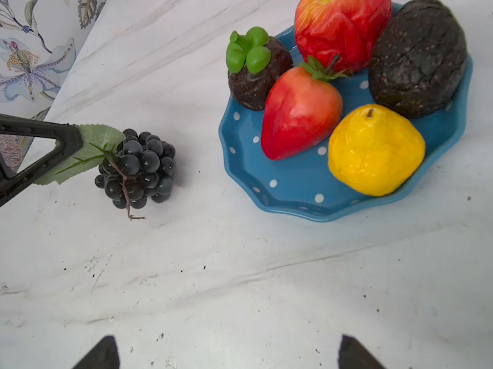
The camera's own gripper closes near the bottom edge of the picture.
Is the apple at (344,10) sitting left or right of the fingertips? Right, no doubt.
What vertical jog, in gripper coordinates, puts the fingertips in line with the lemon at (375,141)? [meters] Move the gripper 0.041 meters up.
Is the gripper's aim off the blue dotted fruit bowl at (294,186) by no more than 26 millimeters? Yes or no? no
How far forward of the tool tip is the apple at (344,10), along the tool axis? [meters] Still 0.171 meters.
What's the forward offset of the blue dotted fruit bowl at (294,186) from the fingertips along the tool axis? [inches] I'd say 6.3 inches.
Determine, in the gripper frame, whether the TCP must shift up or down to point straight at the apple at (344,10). Shift up.
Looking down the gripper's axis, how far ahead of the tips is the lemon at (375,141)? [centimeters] 10.4 centimeters.
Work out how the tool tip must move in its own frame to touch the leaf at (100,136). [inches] It's 3.9 inches left, 1.2 inches up and 6.0 inches forward in the gripper's frame.
